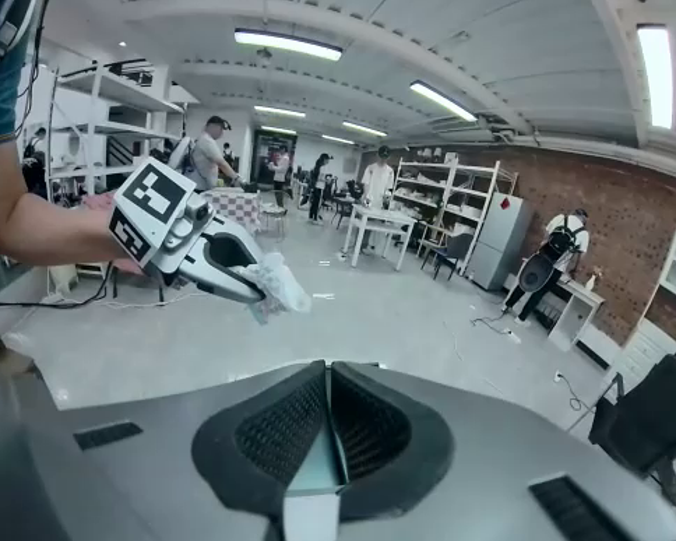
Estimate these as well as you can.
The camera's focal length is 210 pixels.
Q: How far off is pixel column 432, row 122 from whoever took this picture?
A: 345.5 cm.
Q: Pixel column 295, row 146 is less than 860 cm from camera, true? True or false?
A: True.
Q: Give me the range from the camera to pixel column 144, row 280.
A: 153.1 cm.
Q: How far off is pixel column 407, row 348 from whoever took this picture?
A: 157.6 cm.
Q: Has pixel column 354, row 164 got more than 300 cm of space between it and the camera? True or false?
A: True.
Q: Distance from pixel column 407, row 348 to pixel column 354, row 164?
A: 458.3 cm.
